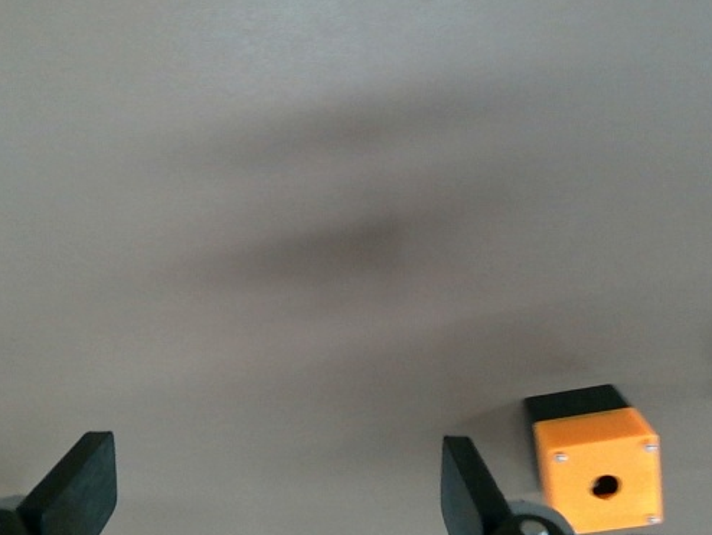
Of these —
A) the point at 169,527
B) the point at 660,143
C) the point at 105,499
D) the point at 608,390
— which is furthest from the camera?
the point at 169,527

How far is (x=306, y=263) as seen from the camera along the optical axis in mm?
410

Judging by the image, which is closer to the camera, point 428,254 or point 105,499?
point 105,499

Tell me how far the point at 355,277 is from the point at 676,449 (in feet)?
0.98

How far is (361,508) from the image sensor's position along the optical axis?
0.49 meters

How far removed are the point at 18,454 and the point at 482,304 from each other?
41.6cm

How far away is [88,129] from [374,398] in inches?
11.60

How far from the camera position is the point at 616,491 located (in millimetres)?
411

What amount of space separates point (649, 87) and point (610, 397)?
0.23m

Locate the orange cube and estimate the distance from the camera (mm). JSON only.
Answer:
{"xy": [594, 466], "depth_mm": 400}

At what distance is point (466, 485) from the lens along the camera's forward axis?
0.13m

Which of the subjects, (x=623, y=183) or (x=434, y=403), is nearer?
(x=623, y=183)

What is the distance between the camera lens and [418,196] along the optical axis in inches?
15.47

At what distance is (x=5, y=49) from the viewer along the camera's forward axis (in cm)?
35.4

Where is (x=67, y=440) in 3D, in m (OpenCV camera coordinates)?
(-0.249, 0.149, 0.468)

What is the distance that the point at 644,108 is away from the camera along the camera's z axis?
37.3 cm

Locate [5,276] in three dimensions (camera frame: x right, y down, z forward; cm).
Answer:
(-27.2, 0.7, 41.3)

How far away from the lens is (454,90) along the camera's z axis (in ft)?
1.21
